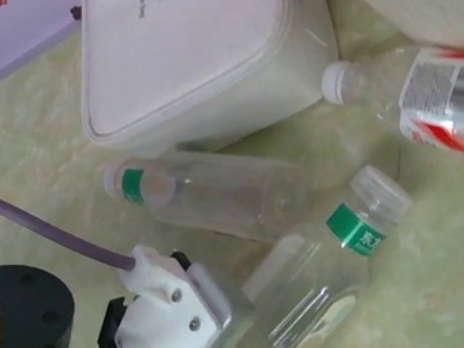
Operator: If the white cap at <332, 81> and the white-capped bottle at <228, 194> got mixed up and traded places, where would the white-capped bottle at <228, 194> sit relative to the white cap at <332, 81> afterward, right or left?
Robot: Right
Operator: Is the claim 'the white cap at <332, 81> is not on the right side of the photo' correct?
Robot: No
